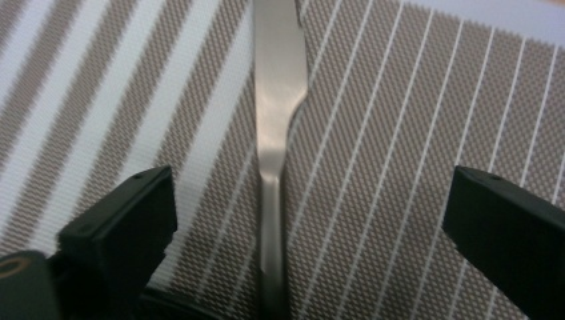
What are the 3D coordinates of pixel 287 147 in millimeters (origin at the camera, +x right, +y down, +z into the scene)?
(2, -5, 114)

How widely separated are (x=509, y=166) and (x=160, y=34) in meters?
0.151

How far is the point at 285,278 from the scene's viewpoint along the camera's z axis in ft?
0.346

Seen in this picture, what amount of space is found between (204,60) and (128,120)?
0.129ft

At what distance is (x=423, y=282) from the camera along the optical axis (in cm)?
10.7

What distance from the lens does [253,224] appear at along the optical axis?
110 millimetres

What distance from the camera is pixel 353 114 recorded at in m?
0.116

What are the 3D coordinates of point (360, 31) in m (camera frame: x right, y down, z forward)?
(0.033, -0.053, 0.120)

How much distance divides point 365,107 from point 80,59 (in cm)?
12.0

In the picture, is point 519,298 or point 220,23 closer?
point 519,298

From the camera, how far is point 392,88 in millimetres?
117

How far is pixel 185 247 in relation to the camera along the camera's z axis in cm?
10.9

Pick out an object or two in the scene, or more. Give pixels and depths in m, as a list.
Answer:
- metal butter knife (277, 100): 0.116 m
- brown-and-white striped placemat (412, 134): 0.114 m

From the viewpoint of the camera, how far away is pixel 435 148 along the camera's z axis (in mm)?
113

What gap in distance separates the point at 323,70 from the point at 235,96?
3.7 centimetres

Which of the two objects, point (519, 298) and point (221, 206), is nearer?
point (519, 298)

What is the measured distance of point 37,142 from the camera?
11.6cm
